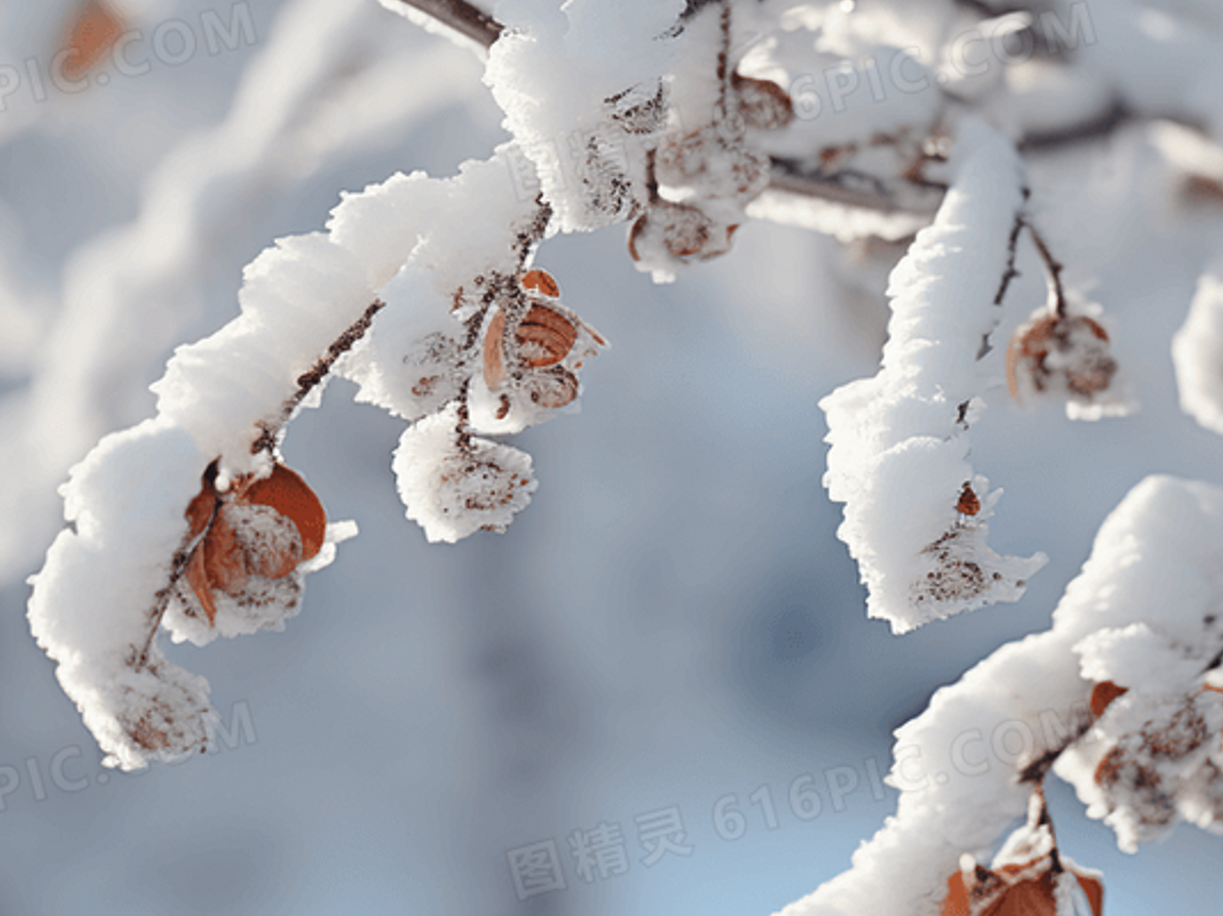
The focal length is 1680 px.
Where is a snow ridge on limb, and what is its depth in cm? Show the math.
Pixel: (225, 468)
Edges: (81, 708), (495, 154)
Size in the image = sqrt((495 - 81)^2 + (708 - 154)^2) = 692 px
Physical size ≈ 9.2 cm
Depth = focal length * physical size / size in the image = 1680 * 9.2 / 692 = 22.3 cm
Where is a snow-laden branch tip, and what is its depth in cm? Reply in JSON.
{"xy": [1109, 729], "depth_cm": 23.7}
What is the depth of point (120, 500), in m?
0.215
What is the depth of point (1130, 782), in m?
0.238
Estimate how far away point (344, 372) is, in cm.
22.7
